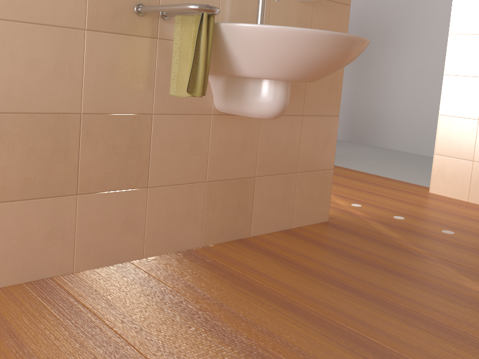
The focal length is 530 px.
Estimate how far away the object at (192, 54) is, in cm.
175.9
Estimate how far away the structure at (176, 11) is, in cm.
170.9
